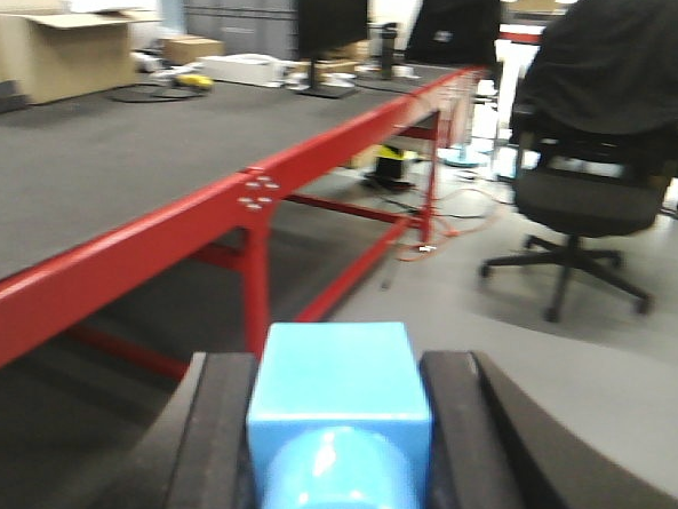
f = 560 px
<question>Please report the distance between the lens and the light blue block. In metres, please. Tell me briefly.</question>
<answer>Around 0.10m.</answer>
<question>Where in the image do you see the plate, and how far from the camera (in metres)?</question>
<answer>There isn't a plate in this view.</answer>
